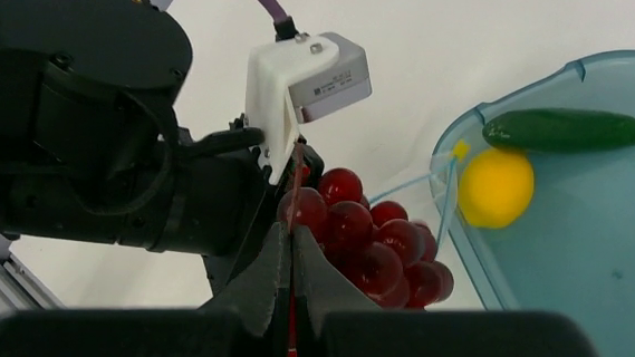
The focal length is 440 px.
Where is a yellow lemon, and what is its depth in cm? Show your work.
Location: (497, 180)
Opposite edges: (491, 228), (500, 149)
Span in pixels = sqrt((500 - 491)^2 + (228 - 149)^2) = 80 px
Physical span ≈ 7.8 cm
Depth = focal length * physical span / span in pixels = 440 * 7.8 / 80 = 42.9 cm
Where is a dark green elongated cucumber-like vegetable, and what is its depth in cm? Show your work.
Location: (534, 129)
Opposite edges: (565, 108), (565, 152)
Span in pixels = 152 - 108 = 44 px
Physical span ≈ 4.1 cm
Depth = focal length * physical span / span in pixels = 440 * 4.1 / 44 = 41.0 cm
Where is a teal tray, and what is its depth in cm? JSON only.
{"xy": [571, 258], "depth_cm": 42.6}
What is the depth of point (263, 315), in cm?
7.5
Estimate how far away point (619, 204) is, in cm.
42.6
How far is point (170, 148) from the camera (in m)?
0.191
